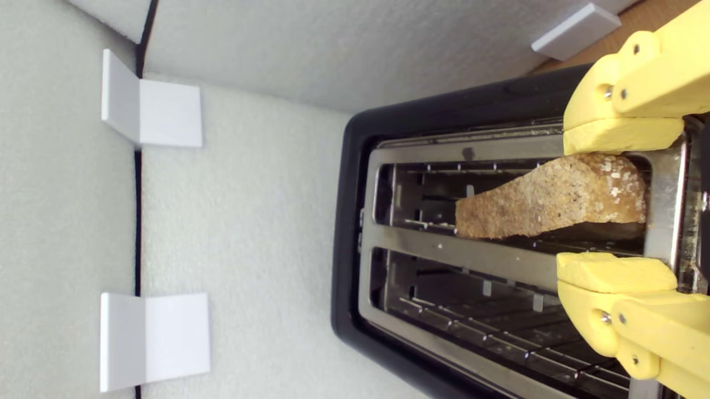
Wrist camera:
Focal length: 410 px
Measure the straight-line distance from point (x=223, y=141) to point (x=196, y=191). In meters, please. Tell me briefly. About 0.063 m, straight-line.
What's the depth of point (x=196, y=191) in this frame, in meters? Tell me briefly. Looks like 0.407 m.
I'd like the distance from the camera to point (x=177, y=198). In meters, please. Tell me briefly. About 0.395 m.
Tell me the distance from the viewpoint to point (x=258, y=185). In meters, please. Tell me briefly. Around 0.444 m.
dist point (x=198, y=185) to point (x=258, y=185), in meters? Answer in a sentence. It comes to 0.063 m.
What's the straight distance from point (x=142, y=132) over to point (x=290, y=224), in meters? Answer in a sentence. It comes to 0.170 m.
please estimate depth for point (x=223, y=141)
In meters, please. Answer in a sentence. It's roughly 0.433 m from the lens.
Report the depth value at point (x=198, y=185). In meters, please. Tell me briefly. 0.409 m from the camera.
